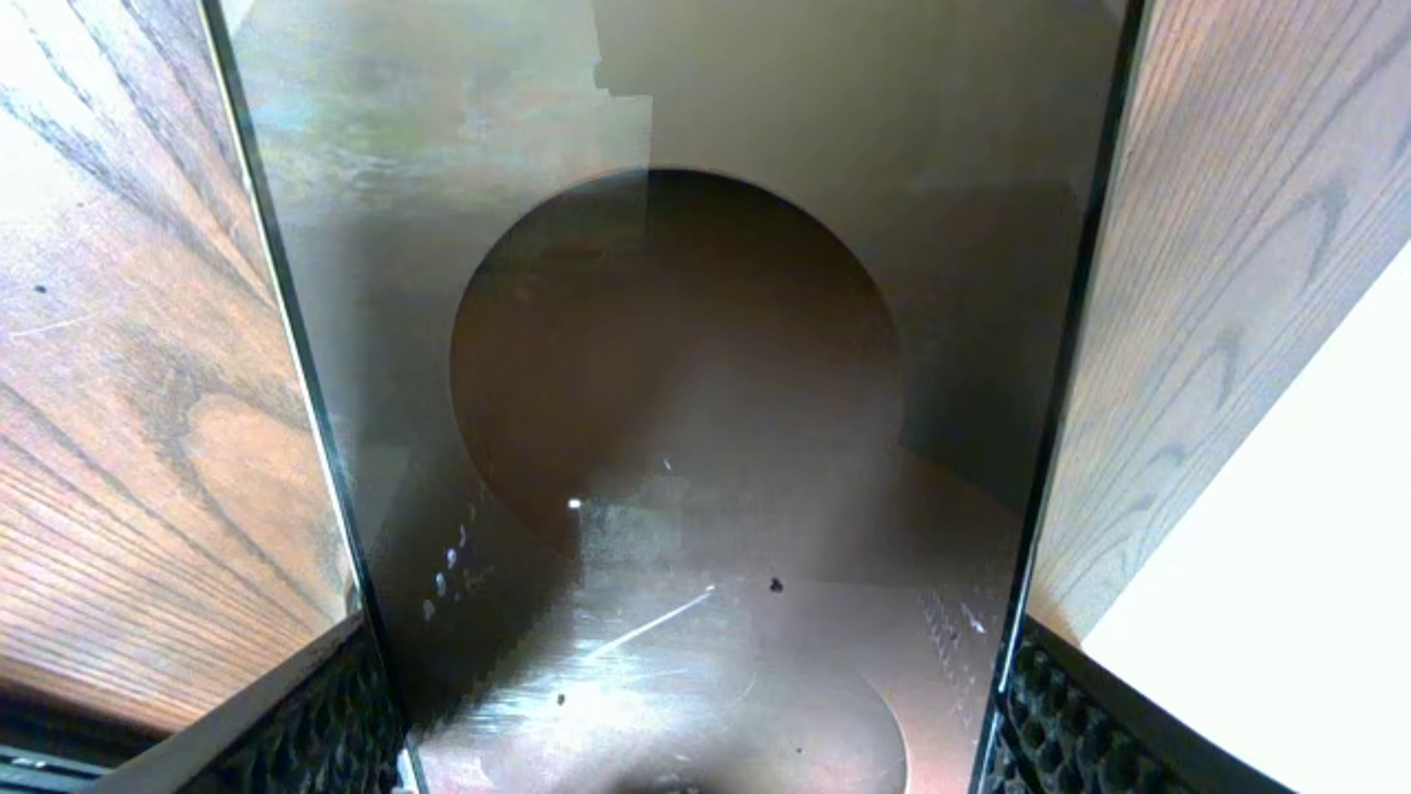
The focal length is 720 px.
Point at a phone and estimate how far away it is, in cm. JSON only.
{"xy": [684, 232], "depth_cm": 7.1}
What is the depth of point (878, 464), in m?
0.078
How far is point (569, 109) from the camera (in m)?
0.067
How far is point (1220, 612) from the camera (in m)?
0.701
